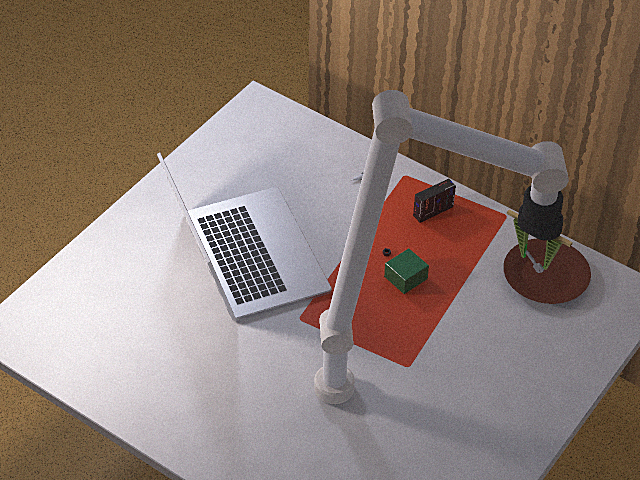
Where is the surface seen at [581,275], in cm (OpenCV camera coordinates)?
(55.8, 7.6, 317.3)

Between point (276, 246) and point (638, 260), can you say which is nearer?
point (276, 246)

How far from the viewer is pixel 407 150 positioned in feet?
12.493

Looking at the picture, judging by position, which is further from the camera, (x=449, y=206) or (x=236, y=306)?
(x=449, y=206)

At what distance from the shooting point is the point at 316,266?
10.431 ft

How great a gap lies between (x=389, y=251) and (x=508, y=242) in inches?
10.42

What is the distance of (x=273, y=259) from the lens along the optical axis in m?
3.191

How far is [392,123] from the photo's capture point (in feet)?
7.874

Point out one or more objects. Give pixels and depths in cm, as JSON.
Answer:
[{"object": "box", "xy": [434, 200], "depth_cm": 325.9}, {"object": "plate", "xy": [554, 280], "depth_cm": 317.3}]

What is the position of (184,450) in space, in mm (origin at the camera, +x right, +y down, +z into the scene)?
(-262, 406, 2872)

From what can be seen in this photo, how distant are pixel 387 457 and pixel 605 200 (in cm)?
96.8

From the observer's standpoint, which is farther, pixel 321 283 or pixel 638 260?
pixel 638 260

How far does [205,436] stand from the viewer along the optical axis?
289.5cm

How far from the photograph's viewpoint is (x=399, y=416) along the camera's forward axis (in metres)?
2.933

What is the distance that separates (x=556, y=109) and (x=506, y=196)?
1.158 ft

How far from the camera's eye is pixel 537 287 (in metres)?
3.159

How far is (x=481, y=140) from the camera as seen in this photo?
2.467m

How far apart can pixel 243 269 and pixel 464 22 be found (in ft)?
2.573
